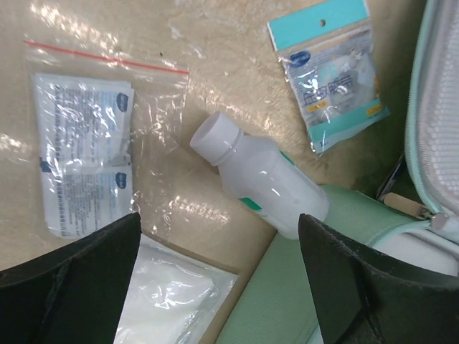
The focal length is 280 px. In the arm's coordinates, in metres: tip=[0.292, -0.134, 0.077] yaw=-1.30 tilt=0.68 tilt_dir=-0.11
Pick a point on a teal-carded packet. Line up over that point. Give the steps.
Teal-carded packet: at (333, 72)
Spot straight below the gripper: (198, 190)
Gap right in the image ≈ 0.097 m
Gap up in the image ≈ 0.084 m
Image right, in the arm's axes = (cos(yaw), sin(yaw)) = (cos(-1.30), sin(-1.30)) = (0.267, -0.964)
Image up, in the arm's axes = (-sin(yaw), cos(yaw)) = (0.964, 0.267)
Move = gap right × image right + gap up × image up = 0.097 × (0.267, -0.964) + 0.084 × (0.964, 0.267) = (0.107, -0.071) m
New position = tip + move = (0.292, -0.134) + (0.107, -0.071) = (0.399, -0.205) m
Distance to move = √(0.107² + (-0.071)²) = 0.128 m
Lined up before the move (within 0.02 m)? 0.128 ≥ 0.02, so no
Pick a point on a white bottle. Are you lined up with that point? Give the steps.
White bottle: at (259, 176)
Spot straight below the gripper: (198, 190)
Gap right in the image ≈ 0.029 m
Gap up in the image ≈ 0.018 m
Image right, in the arm's axes = (cos(yaw), sin(yaw)) = (cos(-1.30), sin(-1.30)) = (0.267, -0.964)
Image up, in the arm's axes = (-sin(yaw), cos(yaw)) = (0.964, 0.267)
Move = gap right × image right + gap up × image up = 0.029 × (0.267, -0.964) + 0.018 × (0.964, 0.267) = (0.025, -0.023) m
New position = tip + move = (0.292, -0.134) + (0.025, -0.023) = (0.317, -0.157) m
Distance to move = √(0.025² + (-0.023)²) = 0.034 m
Lined up (within 0.02 m)? 0.034 ≥ 0.02, so no
